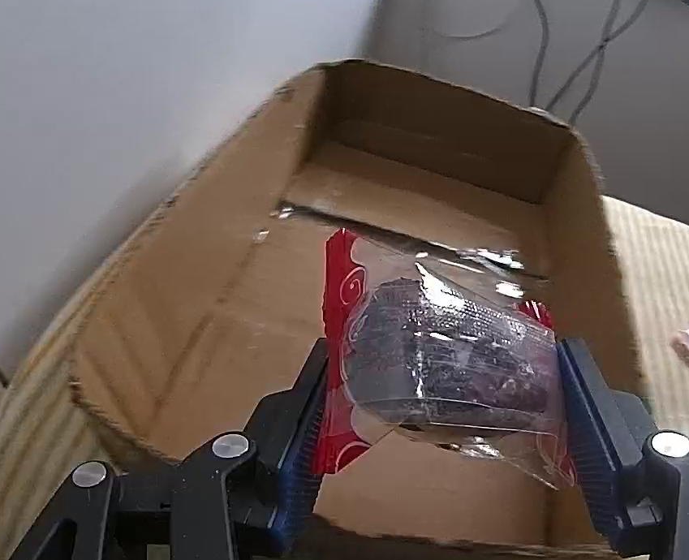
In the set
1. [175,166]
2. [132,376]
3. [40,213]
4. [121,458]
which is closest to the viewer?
[121,458]

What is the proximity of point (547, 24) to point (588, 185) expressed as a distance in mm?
421

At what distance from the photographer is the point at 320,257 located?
248mm

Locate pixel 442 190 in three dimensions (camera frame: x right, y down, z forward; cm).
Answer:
(6.1, -5.6, 30.4)

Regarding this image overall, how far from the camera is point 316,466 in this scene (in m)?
0.094

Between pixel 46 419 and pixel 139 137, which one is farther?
pixel 139 137

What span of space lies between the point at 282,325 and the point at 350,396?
11.6 centimetres

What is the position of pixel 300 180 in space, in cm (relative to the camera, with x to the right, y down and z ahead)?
(-2.6, -5.7, 28.5)

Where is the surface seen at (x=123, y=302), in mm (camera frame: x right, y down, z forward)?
(-70, 9, 148)

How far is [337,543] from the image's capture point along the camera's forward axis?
0.128 m

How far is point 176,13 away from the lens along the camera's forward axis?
0.216m

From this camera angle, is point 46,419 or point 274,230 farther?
point 274,230

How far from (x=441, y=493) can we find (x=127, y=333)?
12.1cm

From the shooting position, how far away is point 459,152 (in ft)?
1.010

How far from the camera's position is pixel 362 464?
6.91 inches

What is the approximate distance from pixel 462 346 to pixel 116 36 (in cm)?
19.0

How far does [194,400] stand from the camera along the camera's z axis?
0.597 feet

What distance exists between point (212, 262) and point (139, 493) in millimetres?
137

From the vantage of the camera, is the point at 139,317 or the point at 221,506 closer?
the point at 221,506

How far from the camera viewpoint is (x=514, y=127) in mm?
284

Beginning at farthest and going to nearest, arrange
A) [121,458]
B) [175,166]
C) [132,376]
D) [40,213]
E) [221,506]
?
[175,166]
[40,213]
[132,376]
[121,458]
[221,506]

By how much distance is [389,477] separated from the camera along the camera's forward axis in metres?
0.172

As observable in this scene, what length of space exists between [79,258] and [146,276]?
8.7 cm
